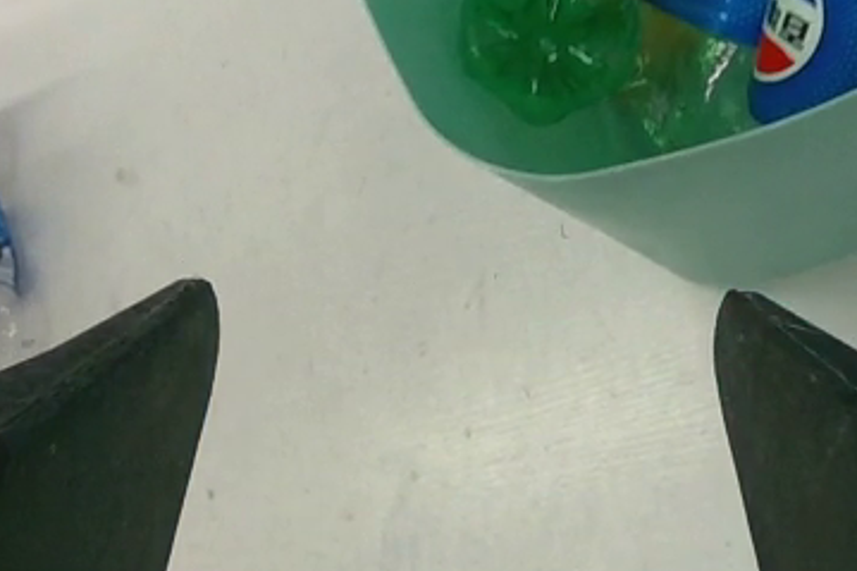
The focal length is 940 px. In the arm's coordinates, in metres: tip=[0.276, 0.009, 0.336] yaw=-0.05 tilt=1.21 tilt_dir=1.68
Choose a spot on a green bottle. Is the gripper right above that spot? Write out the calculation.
Green bottle: pixel (545, 44)
Going straight down, the gripper lands at: (749, 419)
Gap right in the picture: about -0.027 m
Gap up in the picture: about 0.106 m
Picture right, in the arm's axes = (cos(yaw), sin(yaw)) = (cos(-0.05), sin(-0.05)) = (0.999, -0.050)
Picture up, in the arm's axes = (-sin(yaw), cos(yaw)) = (0.050, 0.999)
Move = gap right * picture right + gap up * picture up = -0.027 * (0.999, -0.050) + 0.106 * (0.050, 0.999) = (-0.022, 0.107) m
Goal = tip + move = (0.276, 0.009) + (-0.022, 0.107) = (0.254, 0.116) m
Length of the move = sqrt((-0.022)^2 + 0.107^2) = 0.109 m
Lined up (within 0.02 m)? 0.109 >= 0.02, so no
